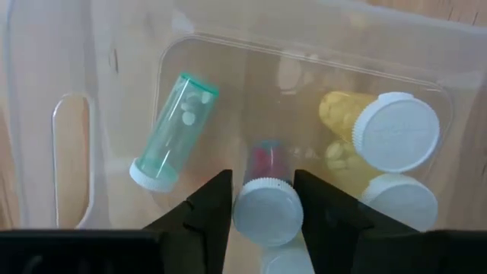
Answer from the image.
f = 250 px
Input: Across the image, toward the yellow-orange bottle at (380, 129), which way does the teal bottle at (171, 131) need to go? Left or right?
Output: Right
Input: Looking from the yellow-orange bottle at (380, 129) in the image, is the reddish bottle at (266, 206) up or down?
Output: Down
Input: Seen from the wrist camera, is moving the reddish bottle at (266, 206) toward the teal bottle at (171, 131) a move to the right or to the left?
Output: Left
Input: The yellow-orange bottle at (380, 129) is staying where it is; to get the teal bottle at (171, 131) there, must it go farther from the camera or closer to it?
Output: Closer
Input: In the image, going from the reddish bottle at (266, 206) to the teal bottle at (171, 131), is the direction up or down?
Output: Up
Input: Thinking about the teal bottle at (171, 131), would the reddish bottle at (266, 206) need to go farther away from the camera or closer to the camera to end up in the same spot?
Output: Farther
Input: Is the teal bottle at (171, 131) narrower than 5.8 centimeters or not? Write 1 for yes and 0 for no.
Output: 1
